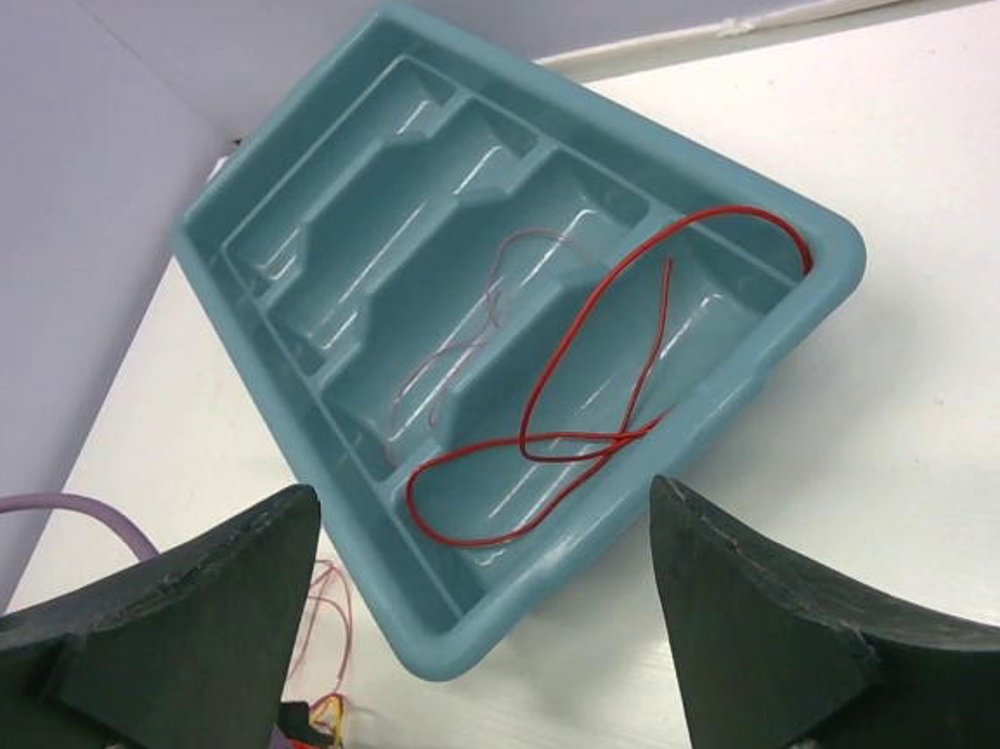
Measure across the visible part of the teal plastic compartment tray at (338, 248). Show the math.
True size ≈ 29.2 cm
Opposite edges: (295, 473), (647, 121)
Size in the image = √((647 − 295)² + (473 − 121)²) = 498 px
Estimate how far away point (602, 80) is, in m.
0.571
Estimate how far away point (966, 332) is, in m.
0.356
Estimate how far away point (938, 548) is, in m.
0.323
